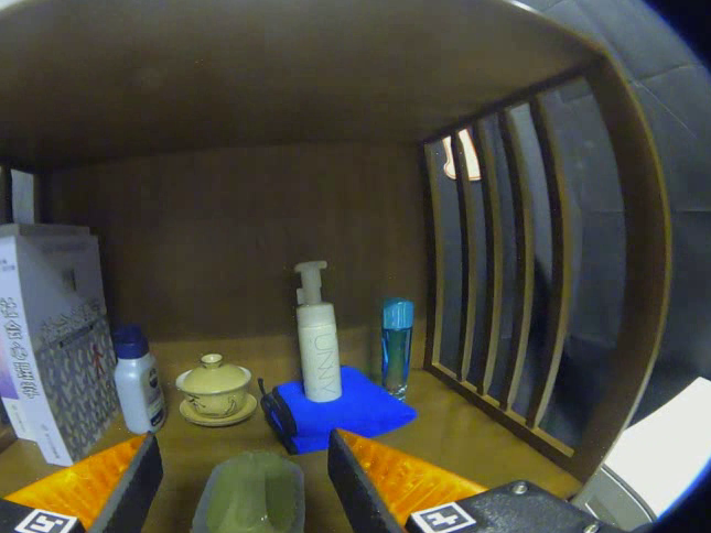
Query: What depth would a depth sensor at the camera report for pixel (174,455)? Report lengths in inches. Leave out the unit.
Result: 10.2
Query: What depth would a depth sensor at the camera report for pixel (174,399)? Report lengths in inches. Leave out the unit.
Result: 14.7
Query: What depth would a depth sensor at the camera report for pixel (179,467)? Report lengths in inches. Leave out the unit.
Result: 9.5
